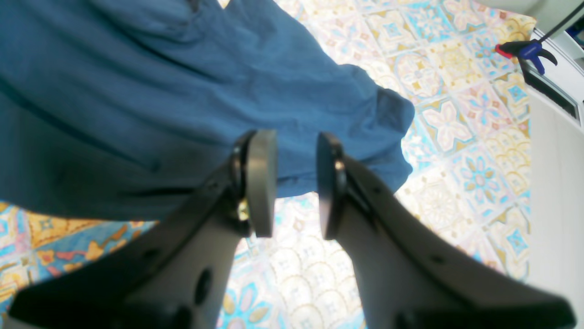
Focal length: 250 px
From where the picture was taken, the point at x=190, y=129 is about 0.250 meters away.
Looking through the camera, the point at x=284, y=81 is about 0.296 meters away.
As for the point at x=383, y=196 and the point at x=323, y=242, the farther away is the point at x=323, y=242.
The z-distance from the camera to the point at x=393, y=45 is 0.390 meters.
Looking through the camera, the point at x=389, y=44 is about 0.389 meters away.
